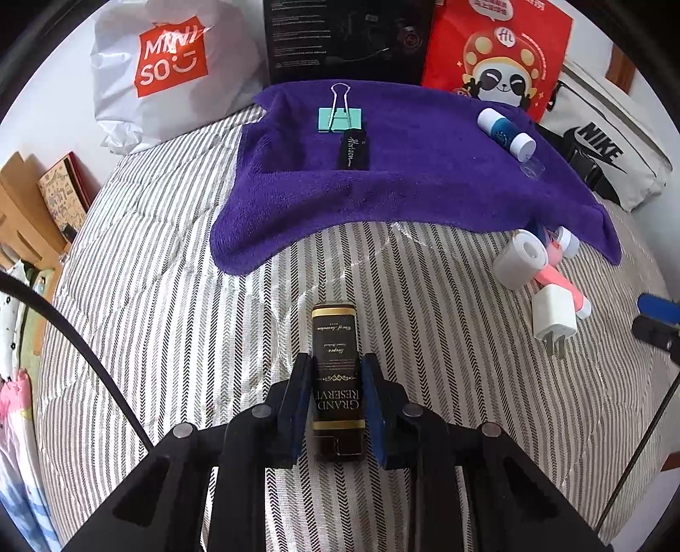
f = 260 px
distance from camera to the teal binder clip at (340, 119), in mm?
210 mm.

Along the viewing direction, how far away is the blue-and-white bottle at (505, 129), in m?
0.208 m.

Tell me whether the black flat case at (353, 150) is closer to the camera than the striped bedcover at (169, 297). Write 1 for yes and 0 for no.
0

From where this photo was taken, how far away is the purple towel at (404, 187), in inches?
5.6 in.

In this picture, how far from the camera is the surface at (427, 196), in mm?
147 mm.

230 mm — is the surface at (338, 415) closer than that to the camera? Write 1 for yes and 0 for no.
1

